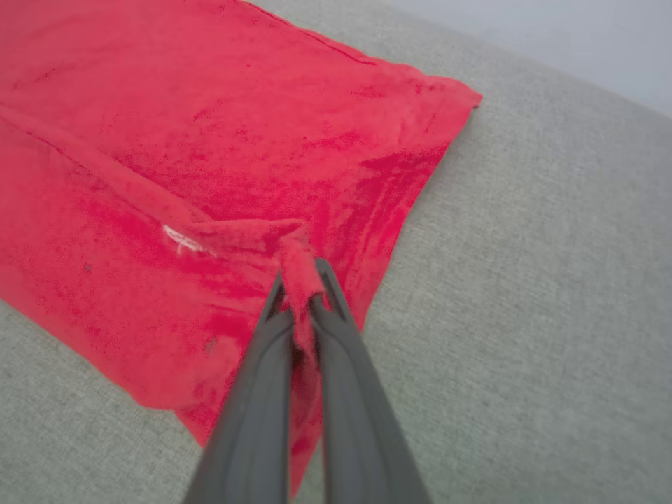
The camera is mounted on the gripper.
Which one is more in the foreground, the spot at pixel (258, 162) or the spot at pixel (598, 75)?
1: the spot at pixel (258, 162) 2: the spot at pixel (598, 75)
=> 1
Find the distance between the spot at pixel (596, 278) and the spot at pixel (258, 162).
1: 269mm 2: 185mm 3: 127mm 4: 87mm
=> 2
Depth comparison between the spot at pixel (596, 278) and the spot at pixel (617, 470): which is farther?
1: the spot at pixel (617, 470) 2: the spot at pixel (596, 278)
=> 2
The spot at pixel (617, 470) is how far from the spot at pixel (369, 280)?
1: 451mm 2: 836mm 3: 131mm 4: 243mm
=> 3
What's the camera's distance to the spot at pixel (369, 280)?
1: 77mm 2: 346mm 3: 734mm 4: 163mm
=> 4
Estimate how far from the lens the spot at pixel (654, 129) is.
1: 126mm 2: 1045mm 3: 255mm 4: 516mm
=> 3
